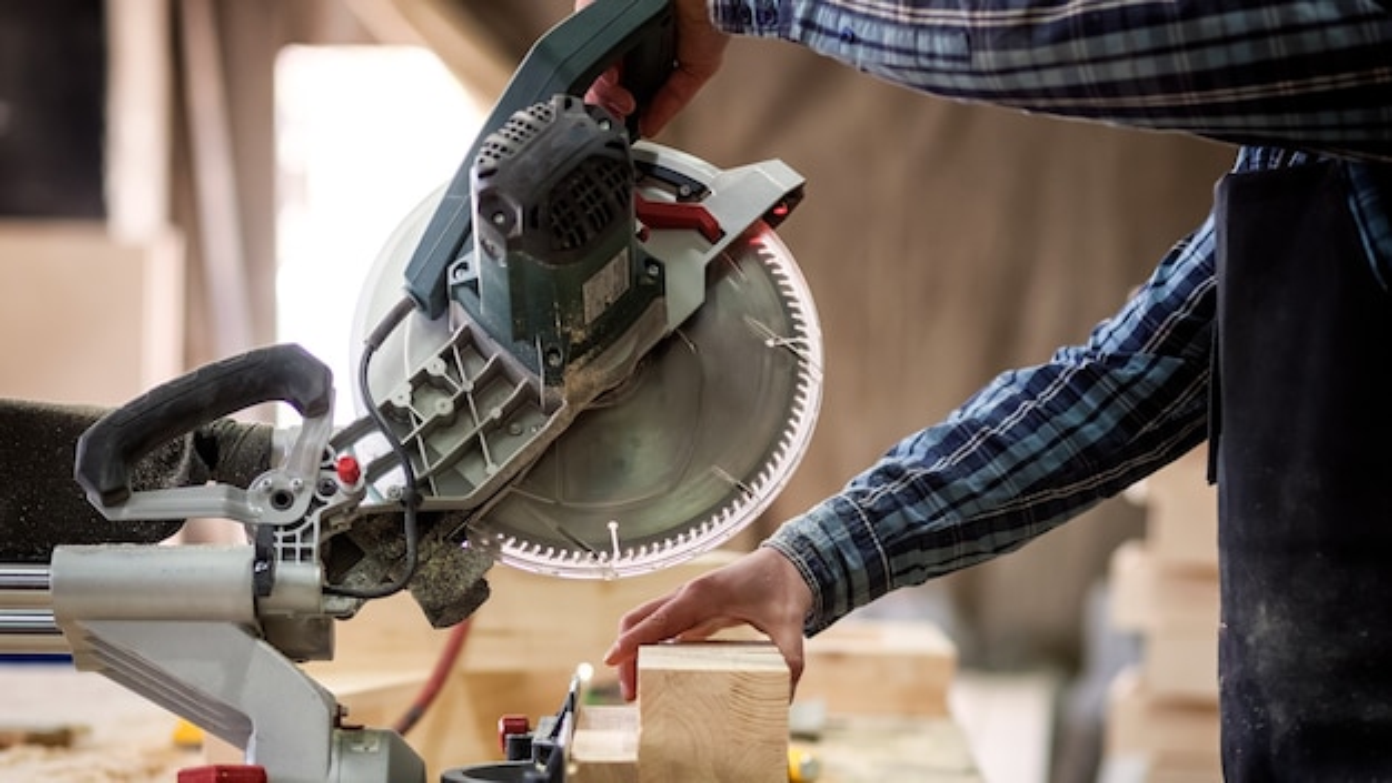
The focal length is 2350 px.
Q: At what distance from the camera does the saw motor housing appear? Give it in centimeters. Tell me briefly.
A: The saw motor housing is at a depth of 141 cm.
Q: At what distance from the camera does the plaid shirt sleeve at (1023,450) appear? Give it in centimeters. Tell me briefly.
A: The plaid shirt sleeve at (1023,450) is at a depth of 168 cm.
Q: At what distance from the camera does the saw handle grip at (196,410) appear? Give it in centimeters. Tell me briefly.
A: The saw handle grip at (196,410) is at a depth of 143 cm.
